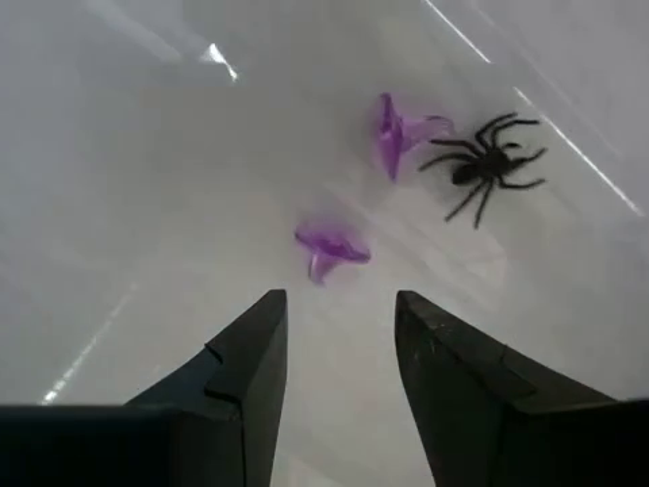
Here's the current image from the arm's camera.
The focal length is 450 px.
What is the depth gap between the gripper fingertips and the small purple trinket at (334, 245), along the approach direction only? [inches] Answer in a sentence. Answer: Along where the gripper points, the separation between its tips and the small purple trinket at (334, 245) is 1.4 in.
